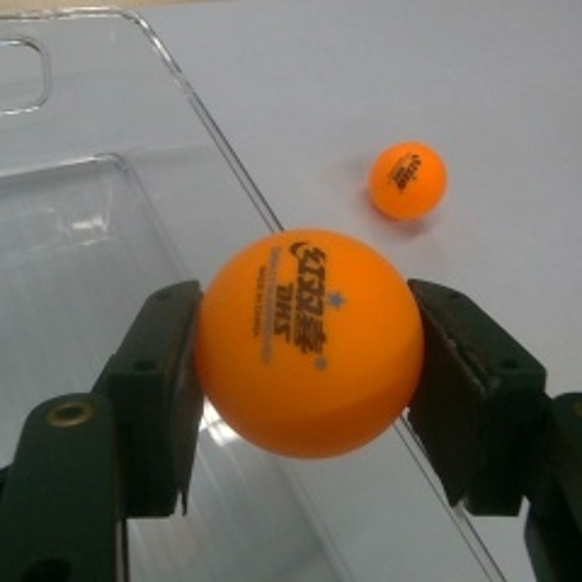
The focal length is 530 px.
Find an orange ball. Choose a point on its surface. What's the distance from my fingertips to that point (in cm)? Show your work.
Where the fingertips would meet: pixel (297, 326), depth ≈ 11.4 cm
Orange ball: pixel (311, 328), depth ≈ 6.7 cm
Ahead = object depth − fingertip depth = 6.7 − 11.4 = -4.7 cm
Right of the fingertips ≈ -0.2 cm
Down from the fingertips ≈ -0.3 cm
Total distance = √(ahead² + right² + down²) = √((-4.7)² + (-0.2)² + (-0.3)²) = 4.7 cm
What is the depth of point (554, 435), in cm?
6.5
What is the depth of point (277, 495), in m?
0.196
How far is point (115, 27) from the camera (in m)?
0.316
